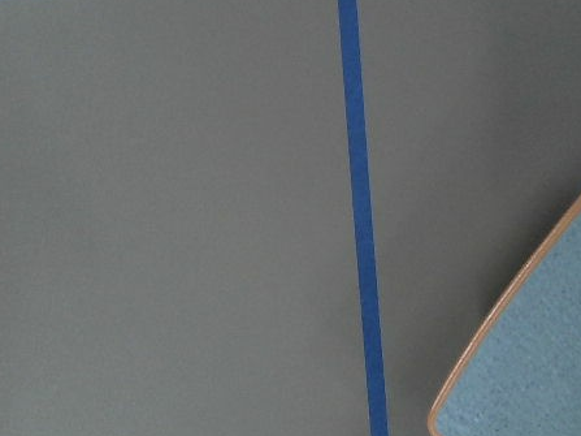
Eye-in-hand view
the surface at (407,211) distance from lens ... 33 cm
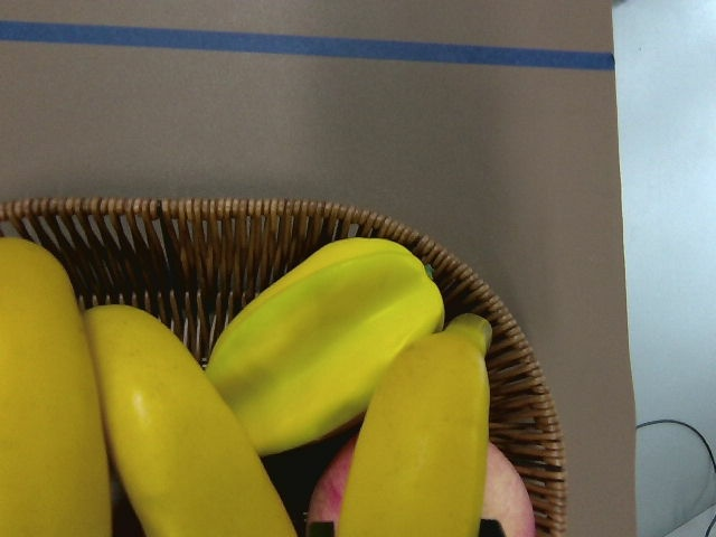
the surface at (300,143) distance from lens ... 26 cm
